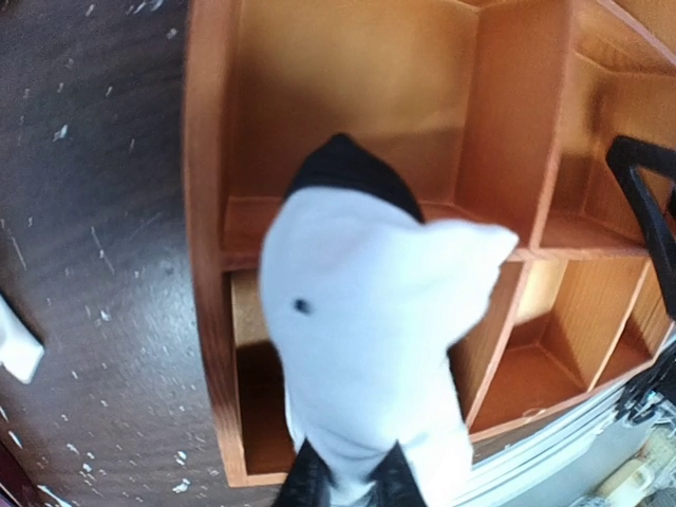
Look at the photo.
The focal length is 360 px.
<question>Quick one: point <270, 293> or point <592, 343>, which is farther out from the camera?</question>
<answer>Point <592, 343>.</answer>
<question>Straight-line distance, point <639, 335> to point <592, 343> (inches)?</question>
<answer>3.3in.</answer>
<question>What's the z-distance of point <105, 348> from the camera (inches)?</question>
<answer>4.7in.</answer>
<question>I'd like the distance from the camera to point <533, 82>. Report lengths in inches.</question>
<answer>3.4in.</answer>
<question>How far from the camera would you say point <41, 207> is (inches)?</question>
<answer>3.6in.</answer>
